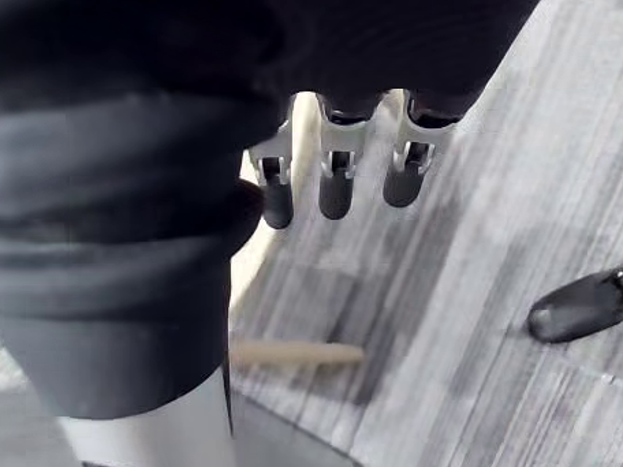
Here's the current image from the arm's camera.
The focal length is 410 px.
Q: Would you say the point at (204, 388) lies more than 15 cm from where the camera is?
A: No.
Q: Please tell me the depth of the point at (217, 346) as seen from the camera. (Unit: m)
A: 0.065 m.
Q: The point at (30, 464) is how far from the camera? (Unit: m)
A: 0.376 m.
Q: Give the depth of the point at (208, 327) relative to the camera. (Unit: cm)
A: 6.2 cm.
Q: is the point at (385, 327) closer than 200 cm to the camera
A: Yes.
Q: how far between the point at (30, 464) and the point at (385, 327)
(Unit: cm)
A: 47.8 cm.
